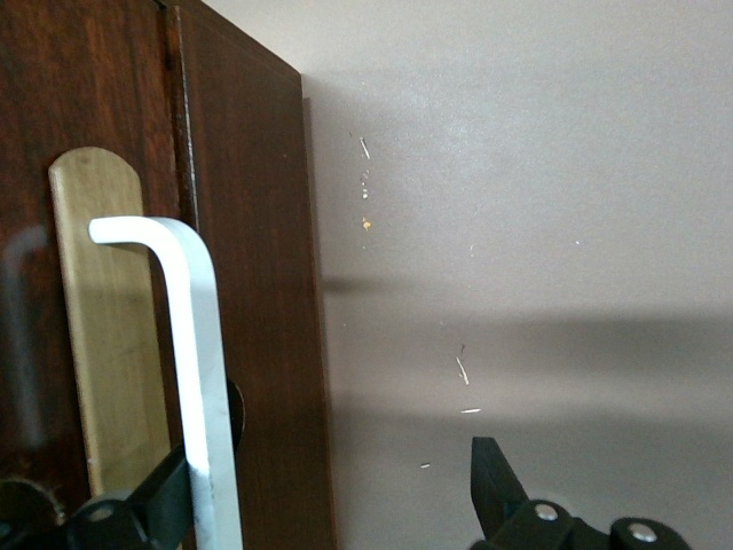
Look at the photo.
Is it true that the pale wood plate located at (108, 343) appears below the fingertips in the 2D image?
no
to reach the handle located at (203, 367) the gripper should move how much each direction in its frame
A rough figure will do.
left by 0.04 meters, then up by 0.04 meters, then back by 0.04 meters
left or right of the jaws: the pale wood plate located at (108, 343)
left
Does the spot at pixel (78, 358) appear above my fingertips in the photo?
yes
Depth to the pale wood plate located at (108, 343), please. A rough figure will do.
roughly 0.13 meters
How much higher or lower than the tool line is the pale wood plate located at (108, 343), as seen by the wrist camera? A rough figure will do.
up by 0.05 meters
